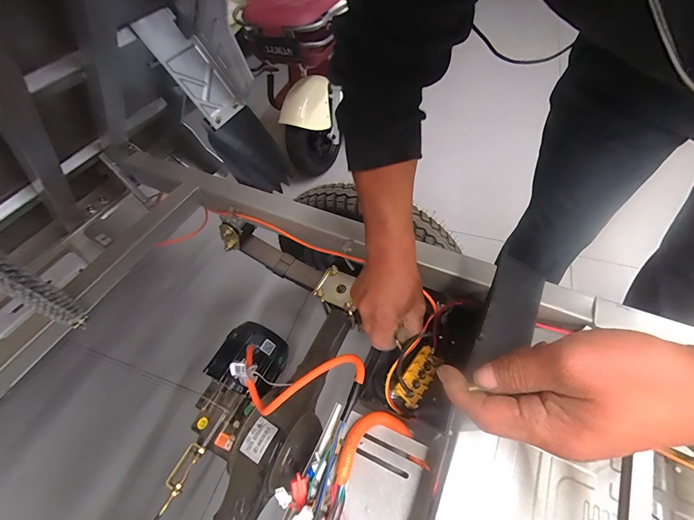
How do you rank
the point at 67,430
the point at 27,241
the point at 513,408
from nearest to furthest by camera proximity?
1. the point at 513,408
2. the point at 27,241
3. the point at 67,430

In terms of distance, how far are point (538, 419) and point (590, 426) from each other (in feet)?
0.085

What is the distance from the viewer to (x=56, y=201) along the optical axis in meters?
0.807

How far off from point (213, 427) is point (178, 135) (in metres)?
0.793

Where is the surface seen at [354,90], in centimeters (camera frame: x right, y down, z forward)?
(0.7, -17.7, 34.1)

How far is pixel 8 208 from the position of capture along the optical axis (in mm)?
693

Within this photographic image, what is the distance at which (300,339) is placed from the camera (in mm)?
1033

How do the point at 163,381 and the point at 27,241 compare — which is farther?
the point at 163,381

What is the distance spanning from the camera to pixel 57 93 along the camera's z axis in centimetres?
58.8

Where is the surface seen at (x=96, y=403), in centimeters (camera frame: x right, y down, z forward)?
(-85.8, 49.3, 112.0)

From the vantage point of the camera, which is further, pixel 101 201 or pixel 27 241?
pixel 101 201

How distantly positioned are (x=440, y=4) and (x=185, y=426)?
1.099 m

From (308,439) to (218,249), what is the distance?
3.142 feet

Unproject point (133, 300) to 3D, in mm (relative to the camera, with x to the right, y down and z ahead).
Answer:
(-739, 138, 1129)

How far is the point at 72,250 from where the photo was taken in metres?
0.836

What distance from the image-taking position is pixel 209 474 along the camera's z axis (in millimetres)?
854

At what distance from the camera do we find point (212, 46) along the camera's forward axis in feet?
2.142

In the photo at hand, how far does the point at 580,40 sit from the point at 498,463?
0.691m

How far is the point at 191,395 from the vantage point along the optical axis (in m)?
0.972

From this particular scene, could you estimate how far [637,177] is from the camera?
0.513 m

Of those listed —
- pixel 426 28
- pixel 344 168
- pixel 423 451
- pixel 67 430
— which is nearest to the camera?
pixel 426 28

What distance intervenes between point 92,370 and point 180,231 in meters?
0.726

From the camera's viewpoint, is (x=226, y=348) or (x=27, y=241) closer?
(x=226, y=348)
